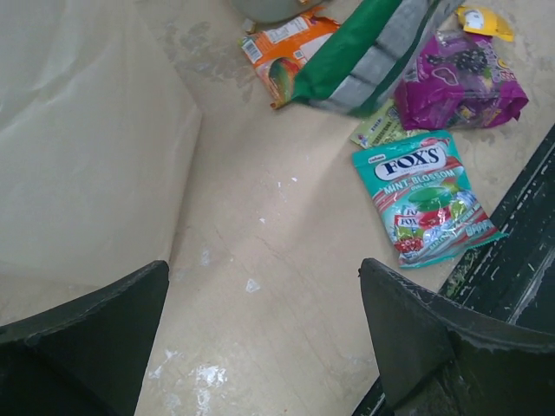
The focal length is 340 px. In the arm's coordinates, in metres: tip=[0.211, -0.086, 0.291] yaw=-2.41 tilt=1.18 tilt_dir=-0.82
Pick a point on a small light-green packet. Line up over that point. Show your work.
Small light-green packet: pixel (381, 129)
Spot straight below the gripper: (280, 310)
Gap right in the picture ≈ 0.141 m
Gap up in the picture ≈ 0.243 m
Picture right, in the arm's axes = (cos(yaw), sin(yaw)) = (cos(-2.41), sin(-2.41)) = (-0.744, -0.668)
Picture up, in the arm's axes = (-sin(yaw), cos(yaw)) = (0.668, -0.744)
Move = gap right * picture right + gap up * picture up = 0.141 * (-0.744, -0.668) + 0.243 * (0.668, -0.744) = (0.057, -0.275) m
Target = tip + move = (0.211, -0.086) + (0.057, -0.275) = (0.268, -0.361) m
Length of the move = sqrt(0.057^2 + (-0.275)^2) = 0.281 m
Lined up already (within 0.02 m)? 0.281 >= 0.02, so no
